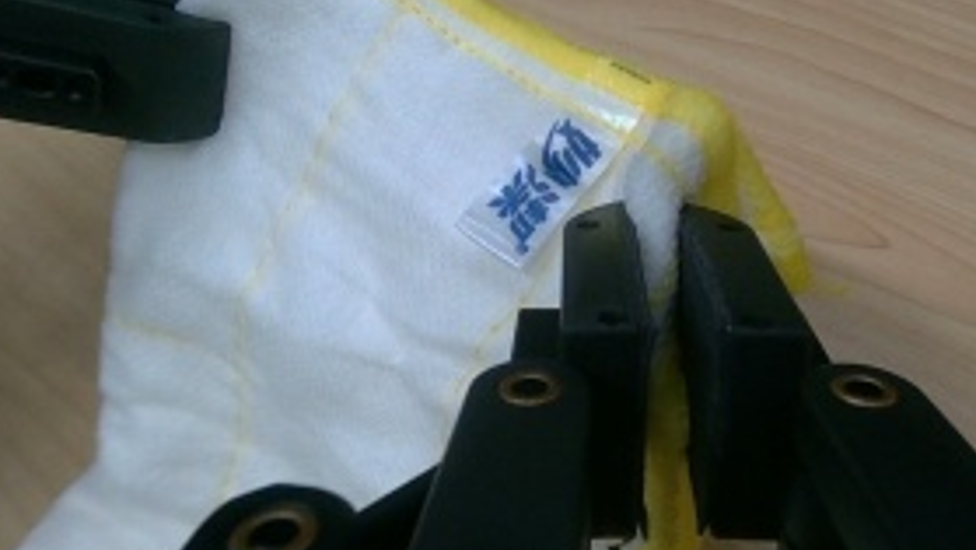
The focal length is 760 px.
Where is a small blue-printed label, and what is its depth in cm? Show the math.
Pixel: (512, 218)
Opposite edges: (487, 243), (601, 129)
Size in the image = √((601 − 487)² + (243 − 129)²) = 161 px
Real size ≈ 2.1 cm
Distance from the camera = focal length × real size ÷ size in the image = 760 × 2.1 ÷ 161 = 9.9 cm
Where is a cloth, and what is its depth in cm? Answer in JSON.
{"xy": [337, 257], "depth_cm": 11.6}
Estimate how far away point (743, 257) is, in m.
0.087
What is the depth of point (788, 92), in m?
0.237
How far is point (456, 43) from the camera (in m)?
0.116
